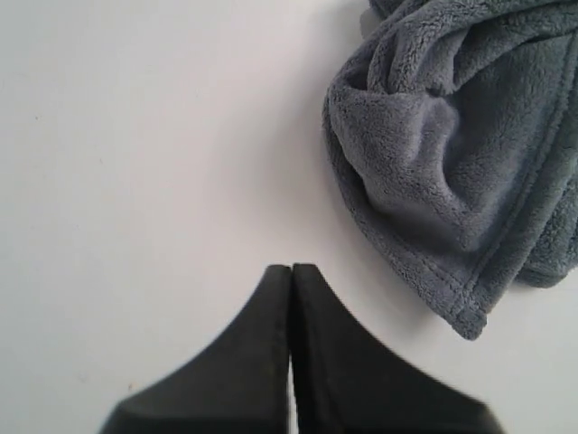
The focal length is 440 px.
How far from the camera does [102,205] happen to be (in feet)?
1.101

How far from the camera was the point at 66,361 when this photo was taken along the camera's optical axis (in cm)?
32.5

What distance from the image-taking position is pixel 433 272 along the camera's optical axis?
288mm

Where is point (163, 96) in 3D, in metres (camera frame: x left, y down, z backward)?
(0.095, -0.077, -0.341)

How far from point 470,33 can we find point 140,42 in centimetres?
23.9

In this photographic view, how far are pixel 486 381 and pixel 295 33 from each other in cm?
28.0

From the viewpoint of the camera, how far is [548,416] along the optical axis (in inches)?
11.65

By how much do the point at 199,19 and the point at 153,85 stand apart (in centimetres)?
6.2

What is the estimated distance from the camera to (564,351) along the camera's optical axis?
0.981 feet

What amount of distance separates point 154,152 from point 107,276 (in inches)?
3.84

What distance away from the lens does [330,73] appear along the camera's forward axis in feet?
1.086

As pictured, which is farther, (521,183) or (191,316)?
(191,316)

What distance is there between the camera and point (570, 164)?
244mm

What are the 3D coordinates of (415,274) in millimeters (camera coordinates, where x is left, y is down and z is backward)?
(-83, 50, -288)

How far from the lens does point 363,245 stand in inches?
12.44

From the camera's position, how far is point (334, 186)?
32.2cm

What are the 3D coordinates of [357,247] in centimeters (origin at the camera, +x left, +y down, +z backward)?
(-5.0, 3.6, -31.6)

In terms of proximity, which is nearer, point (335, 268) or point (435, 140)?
point (435, 140)

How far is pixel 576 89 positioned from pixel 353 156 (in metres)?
0.120

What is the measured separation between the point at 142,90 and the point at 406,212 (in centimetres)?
21.7

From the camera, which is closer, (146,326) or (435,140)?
(435,140)
